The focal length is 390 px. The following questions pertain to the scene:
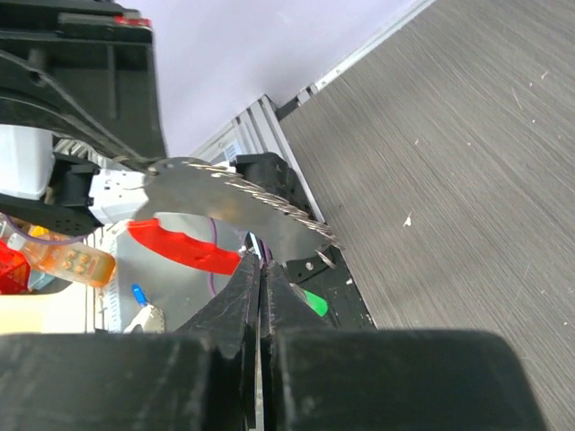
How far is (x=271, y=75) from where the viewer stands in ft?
2.498

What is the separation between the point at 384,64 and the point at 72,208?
52.4 cm

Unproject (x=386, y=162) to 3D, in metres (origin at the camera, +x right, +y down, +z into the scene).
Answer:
(0.142, -0.076, 0.568)

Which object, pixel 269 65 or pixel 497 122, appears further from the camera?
pixel 269 65

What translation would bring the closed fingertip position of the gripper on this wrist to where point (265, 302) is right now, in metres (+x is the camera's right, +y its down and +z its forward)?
(0.005, 0.002, -0.050)

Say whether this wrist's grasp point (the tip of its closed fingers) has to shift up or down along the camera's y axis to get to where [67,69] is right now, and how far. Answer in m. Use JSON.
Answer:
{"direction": "up", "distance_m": 0.102}

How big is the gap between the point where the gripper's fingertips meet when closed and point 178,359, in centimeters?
11.6

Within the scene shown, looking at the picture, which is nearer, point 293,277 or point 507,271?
point 507,271

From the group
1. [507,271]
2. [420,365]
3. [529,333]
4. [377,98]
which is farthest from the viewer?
[377,98]

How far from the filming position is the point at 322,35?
730 millimetres

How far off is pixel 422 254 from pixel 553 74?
0.898ft

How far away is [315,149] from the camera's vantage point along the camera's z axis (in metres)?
0.653

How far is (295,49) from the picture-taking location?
2.411 ft

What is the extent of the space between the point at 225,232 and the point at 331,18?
0.432m

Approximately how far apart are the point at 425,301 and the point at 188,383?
0.469 m

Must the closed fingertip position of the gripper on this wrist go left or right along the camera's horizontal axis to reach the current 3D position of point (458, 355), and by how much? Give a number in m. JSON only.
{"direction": "right", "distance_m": 0.025}

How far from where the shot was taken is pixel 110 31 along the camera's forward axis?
21.2 cm

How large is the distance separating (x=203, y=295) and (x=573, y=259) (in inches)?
20.08

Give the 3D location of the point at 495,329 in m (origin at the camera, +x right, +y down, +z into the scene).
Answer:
(0.217, 0.120, 0.414)

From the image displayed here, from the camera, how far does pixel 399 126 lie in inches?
22.94

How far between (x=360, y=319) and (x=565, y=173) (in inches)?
11.11

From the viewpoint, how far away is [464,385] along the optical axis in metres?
0.032

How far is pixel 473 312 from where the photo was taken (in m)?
0.431

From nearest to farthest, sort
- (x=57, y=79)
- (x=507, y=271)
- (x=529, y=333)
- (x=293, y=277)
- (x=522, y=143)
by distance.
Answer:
(x=57, y=79), (x=529, y=333), (x=507, y=271), (x=522, y=143), (x=293, y=277)

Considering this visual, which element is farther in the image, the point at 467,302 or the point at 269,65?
the point at 269,65

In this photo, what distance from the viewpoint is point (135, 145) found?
7.73 inches

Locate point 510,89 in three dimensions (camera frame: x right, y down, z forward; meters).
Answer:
(0.286, -0.162, 0.512)
